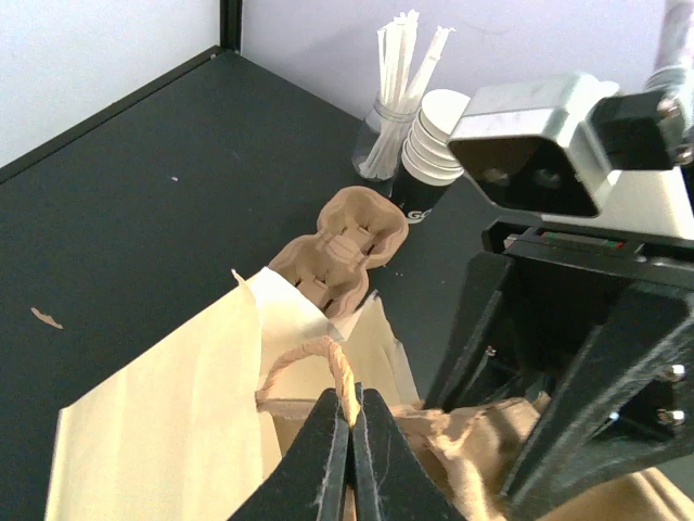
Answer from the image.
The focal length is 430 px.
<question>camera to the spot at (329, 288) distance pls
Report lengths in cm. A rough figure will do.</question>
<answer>Approx. 52 cm</answer>
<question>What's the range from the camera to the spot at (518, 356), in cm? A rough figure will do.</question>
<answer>Approx. 18 cm</answer>
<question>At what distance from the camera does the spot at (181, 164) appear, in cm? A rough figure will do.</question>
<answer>Approx. 60 cm</answer>
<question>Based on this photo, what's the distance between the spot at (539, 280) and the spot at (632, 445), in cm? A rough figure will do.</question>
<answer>Approx. 6 cm</answer>
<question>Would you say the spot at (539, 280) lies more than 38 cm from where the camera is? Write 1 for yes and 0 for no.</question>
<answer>0</answer>
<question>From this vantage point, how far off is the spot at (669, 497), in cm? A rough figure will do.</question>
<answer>Approx. 14 cm</answer>
